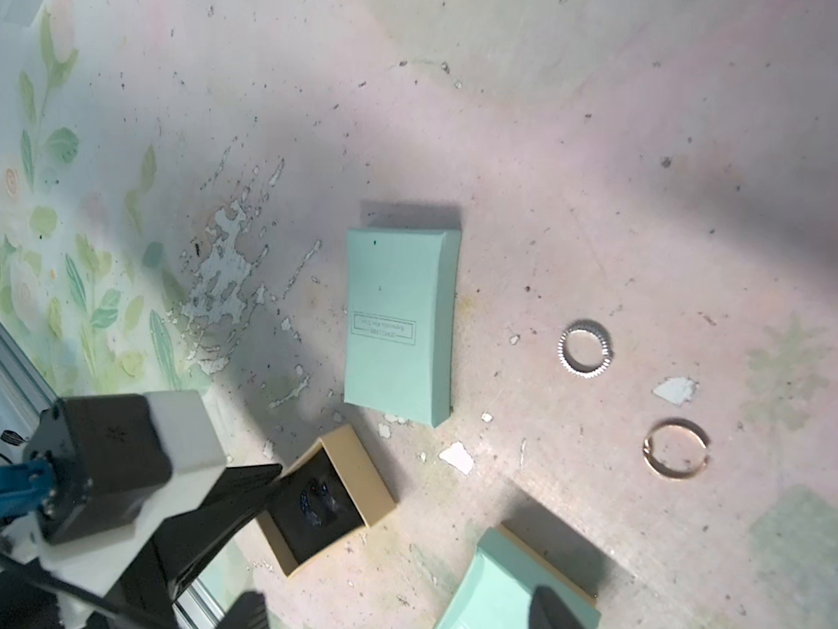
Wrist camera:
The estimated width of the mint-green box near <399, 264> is 4.9 cm.
